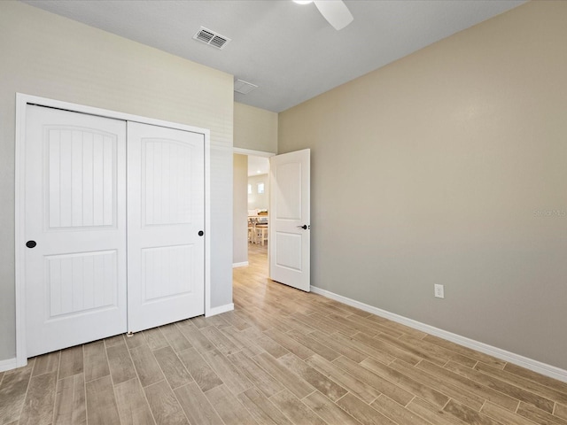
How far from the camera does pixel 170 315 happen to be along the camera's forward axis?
2826mm

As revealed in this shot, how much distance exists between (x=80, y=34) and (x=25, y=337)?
2598mm

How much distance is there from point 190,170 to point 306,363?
2.26 m

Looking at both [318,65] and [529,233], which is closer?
[529,233]

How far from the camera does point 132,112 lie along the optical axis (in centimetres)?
256

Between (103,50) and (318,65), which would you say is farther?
(318,65)

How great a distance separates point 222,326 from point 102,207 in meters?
1.67

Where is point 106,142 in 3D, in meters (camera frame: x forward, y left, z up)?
(2.46, 1.67, 0.66)

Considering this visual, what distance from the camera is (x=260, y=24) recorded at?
90.9 inches

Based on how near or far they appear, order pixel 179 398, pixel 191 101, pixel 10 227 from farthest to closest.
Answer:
pixel 191 101
pixel 10 227
pixel 179 398

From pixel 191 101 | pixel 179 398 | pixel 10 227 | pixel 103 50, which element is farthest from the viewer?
pixel 191 101

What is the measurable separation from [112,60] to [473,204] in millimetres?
3606

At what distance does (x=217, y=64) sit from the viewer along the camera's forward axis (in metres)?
2.95

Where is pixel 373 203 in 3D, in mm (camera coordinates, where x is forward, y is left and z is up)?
(3148, -1084, 112)

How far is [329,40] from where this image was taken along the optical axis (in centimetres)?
252

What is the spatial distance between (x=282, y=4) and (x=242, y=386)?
2.91 metres

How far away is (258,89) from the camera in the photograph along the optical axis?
3.58 metres

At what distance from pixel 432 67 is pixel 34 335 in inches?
171

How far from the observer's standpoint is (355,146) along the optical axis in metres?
3.33

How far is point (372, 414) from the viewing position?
159 cm

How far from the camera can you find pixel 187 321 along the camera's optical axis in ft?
9.49

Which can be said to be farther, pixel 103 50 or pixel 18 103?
pixel 103 50

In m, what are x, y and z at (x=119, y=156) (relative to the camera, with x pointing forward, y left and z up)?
(2.52, 1.58, 0.54)
